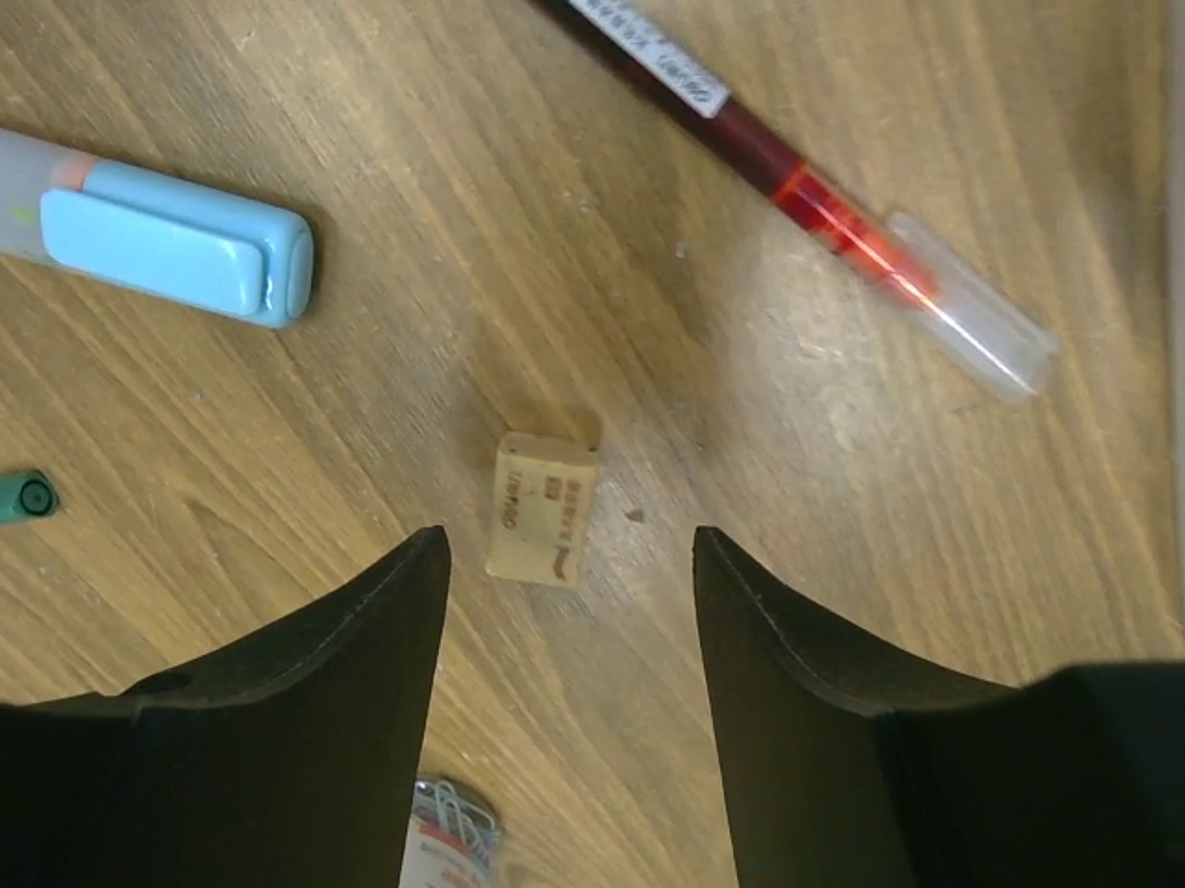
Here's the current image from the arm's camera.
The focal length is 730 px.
- Does the tan eraser measure wider than 1cm across? Answer yes or no.
- Yes.
- How long is the tan eraser? Use cm.
- I'd put the tan eraser at 3.4cm.
- What's the distance to the red pen from the camera position? Use cm.
- Roughly 13.5cm from the viewpoint.
- How far is the tan eraser seen at (545, 480) from the pale blue highlighter seen at (171, 239)? Use cm.
- Straight line: 8.5cm.
- the depth at the pale blue highlighter? Use cm.
- Roughly 13.3cm.
